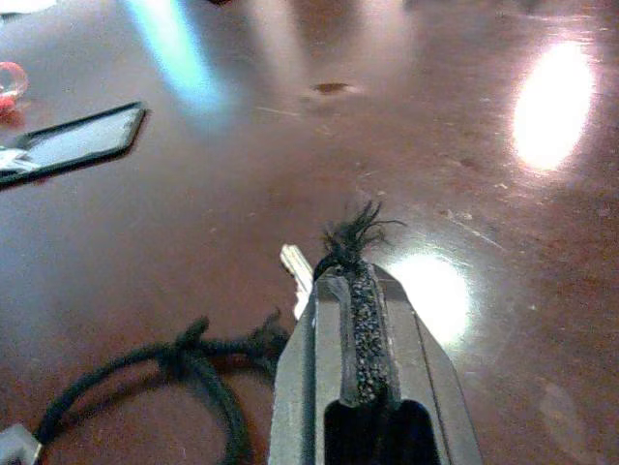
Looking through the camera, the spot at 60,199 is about 22.8 cm away.
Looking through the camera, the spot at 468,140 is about 18.3 cm away.
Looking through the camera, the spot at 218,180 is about 20.6 cm away.
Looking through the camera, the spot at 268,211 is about 18.0 cm away.
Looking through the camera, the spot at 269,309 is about 14.2 cm away.
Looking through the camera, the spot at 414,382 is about 6.8 cm away.
